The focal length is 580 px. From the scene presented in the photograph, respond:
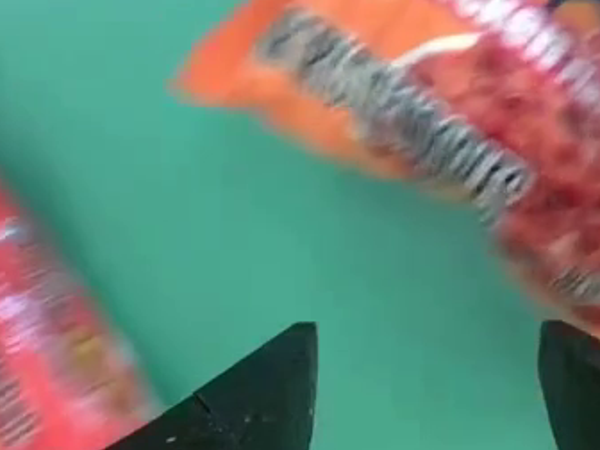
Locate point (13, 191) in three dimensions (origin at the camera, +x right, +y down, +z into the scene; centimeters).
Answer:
(-9.7, -1.1, 21.9)

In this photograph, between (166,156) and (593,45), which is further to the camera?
(166,156)

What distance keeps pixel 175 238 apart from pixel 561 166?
4.72 inches

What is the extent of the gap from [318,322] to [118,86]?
10.1cm

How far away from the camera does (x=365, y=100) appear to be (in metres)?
0.107

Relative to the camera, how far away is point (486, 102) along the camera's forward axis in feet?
0.321

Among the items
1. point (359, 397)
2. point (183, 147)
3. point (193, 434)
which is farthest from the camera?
point (183, 147)

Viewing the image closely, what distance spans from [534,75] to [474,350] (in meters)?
0.069

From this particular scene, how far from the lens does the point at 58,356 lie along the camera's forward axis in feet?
0.535

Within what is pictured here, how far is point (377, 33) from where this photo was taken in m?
0.105

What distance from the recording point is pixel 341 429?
151 mm

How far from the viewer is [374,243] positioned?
0.493 ft

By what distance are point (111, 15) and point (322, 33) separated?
116 millimetres

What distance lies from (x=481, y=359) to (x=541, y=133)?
2.45 inches

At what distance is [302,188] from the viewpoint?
0.531 ft

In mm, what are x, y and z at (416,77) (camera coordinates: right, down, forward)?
(21, -26, 102)

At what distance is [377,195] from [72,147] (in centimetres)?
11.0

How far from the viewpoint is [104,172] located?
7.80 inches

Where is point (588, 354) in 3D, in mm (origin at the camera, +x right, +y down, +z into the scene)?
(44, 20, 83)

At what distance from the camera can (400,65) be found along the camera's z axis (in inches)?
4.06

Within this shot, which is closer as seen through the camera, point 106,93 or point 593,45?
point 593,45

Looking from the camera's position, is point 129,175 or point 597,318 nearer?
point 597,318

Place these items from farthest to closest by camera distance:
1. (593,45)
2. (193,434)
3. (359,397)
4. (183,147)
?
(183,147) > (359,397) > (593,45) > (193,434)
